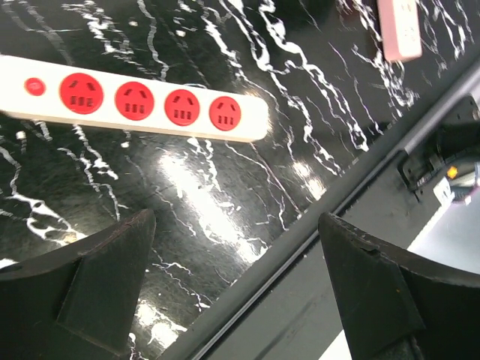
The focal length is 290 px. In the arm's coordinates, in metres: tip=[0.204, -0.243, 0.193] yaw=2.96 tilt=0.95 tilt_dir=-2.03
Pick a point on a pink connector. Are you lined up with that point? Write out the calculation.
Pink connector: at (399, 14)
Where the gripper would land if lowered vertically: (178, 205)
Gap right in the image ≈ 0.287 m
Gap up in the image ≈ 0.259 m
Image right, in the arm's axes = (cos(yaw), sin(yaw)) = (cos(2.96), sin(2.96)) = (-0.984, 0.181)
Image up, in the arm's axes = (-sin(yaw), cos(yaw)) = (-0.181, -0.984)
Move = gap right · image right + gap up · image up = 0.287 · (-0.984, 0.181) + 0.259 · (-0.181, -0.984) = (-0.329, -0.203) m
Goal = tip + move = (0.204, -0.243) + (-0.329, -0.203) = (-0.125, -0.446) m
Length of the move = √((-0.329)² + (-0.203)²) = 0.387 m
Lined up (within 0.02 m)? 0.387 ≥ 0.02, so no
